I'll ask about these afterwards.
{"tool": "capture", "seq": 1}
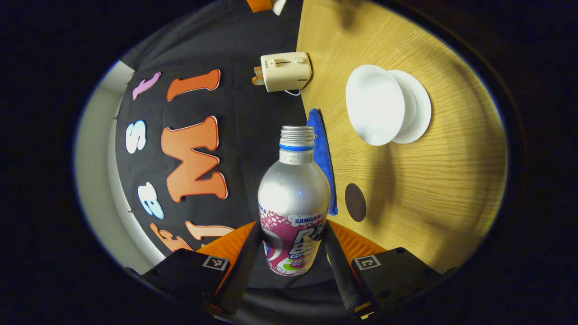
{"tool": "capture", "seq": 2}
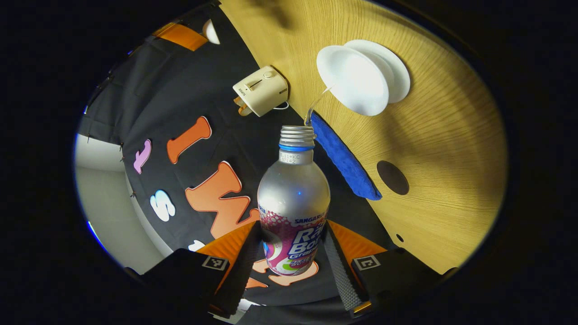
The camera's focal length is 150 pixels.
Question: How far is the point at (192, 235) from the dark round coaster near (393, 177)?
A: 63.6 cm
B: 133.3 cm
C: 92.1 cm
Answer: C

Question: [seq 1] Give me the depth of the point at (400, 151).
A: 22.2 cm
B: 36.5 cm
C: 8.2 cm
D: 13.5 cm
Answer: D

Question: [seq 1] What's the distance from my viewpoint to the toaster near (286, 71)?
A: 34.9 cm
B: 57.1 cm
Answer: A

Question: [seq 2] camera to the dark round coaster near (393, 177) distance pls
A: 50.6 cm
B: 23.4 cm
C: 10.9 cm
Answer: B

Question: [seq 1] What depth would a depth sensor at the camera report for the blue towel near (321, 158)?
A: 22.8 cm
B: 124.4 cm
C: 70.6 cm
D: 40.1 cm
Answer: D

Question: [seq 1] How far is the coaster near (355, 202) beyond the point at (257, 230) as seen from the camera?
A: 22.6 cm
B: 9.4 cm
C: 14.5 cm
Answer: C

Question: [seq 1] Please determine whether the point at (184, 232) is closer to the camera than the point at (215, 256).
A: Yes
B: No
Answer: B

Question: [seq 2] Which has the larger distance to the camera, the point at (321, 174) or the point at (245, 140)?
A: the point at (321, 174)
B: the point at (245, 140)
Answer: B

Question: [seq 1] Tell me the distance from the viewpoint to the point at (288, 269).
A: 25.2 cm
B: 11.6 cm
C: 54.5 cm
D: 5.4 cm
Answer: B

